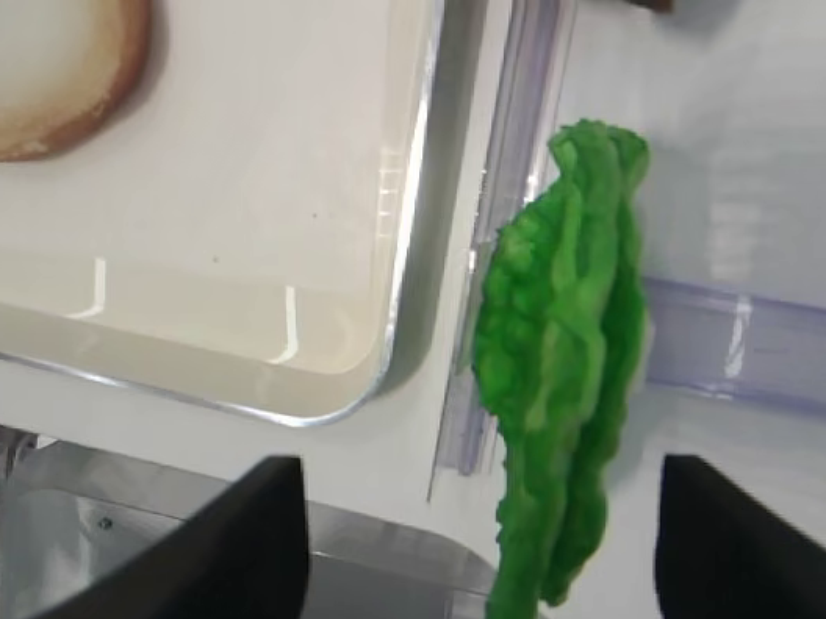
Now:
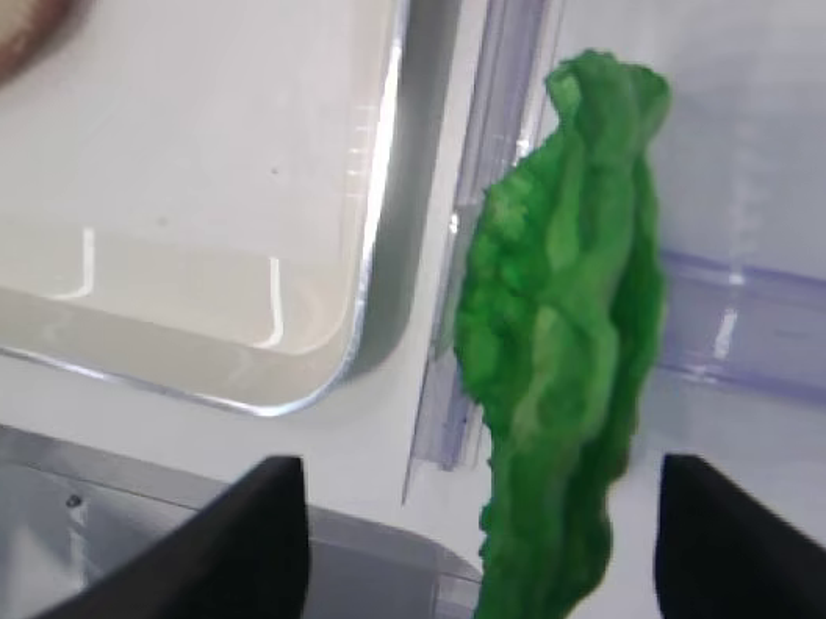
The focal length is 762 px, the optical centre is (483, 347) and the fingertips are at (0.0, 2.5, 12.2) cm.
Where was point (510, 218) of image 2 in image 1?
[520, 252]
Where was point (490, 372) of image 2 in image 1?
[503, 387]
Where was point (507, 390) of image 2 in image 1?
[519, 400]
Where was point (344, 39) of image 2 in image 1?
[377, 101]
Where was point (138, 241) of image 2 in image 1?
[189, 275]
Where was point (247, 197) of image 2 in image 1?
[289, 237]
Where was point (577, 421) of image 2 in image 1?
[575, 405]
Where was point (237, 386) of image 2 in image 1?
[275, 400]
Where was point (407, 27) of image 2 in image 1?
[433, 92]
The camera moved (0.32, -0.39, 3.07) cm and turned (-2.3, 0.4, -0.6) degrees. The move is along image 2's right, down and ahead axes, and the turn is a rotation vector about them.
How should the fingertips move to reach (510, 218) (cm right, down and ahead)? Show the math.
Match in image 1: (520, 252)
Lens distortion: small
With the camera's turn undone = (520, 252) rotated by (2.3, -0.4, 0.6) degrees = (516, 221)
Parallax in x = 516 - 510 = 6 px, too small to triangulate
Estimated depth ~ 19.6 cm
Right of the camera = (x - centre x) * depth / focal length = (510 - 483) * 19.6 / 762 = 0.7 cm
Down from the camera = (y - centre y) * depth / focal length = (218 - 347) * 19.6 / 762 = -3.3 cm
From the fingertips = (right, down, depth) - fingertips = (0.7, -3.3, 19.6) - (0.0, 2.5, 12.2) = (0.7, -5.8, 7.4) cm
Between the fingers? no
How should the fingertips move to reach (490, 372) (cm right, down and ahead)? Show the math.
Match in image 1: (503, 387)
Lens distortion: small
With the camera's turn undone = (503, 387) rotated by (2.3, -0.4, 0.6) degrees = (497, 357)
Parallax in y = 357 - 372 = -15 px
Pixels from centre = 357 - 347 = 10 px
Depth = (focal length * move down - pixels from centre * move ahead) / parallax = (762 * (-0.39) - 10 * 3.07) / (-15) = (-297.18 - 30.7) / (-15) = -327.88 / (-15) = 21.9 cm
Right of the camera = (x - centre x) * depth / focal length = (490 - 483) * 21.9 / 762 = 0.2 cm
Down from the camera = (y - centre y) * depth / focal length = (372 - 347) * 21.9 / 762 = 0.7 cm
From the fingertips = (right, down, depth) - fingertips = (0.2, 0.7, 21.9) - (0.0, 2.5, 12.2) = (0.2, -1.8, 9.7) cm
Between the fingers? no
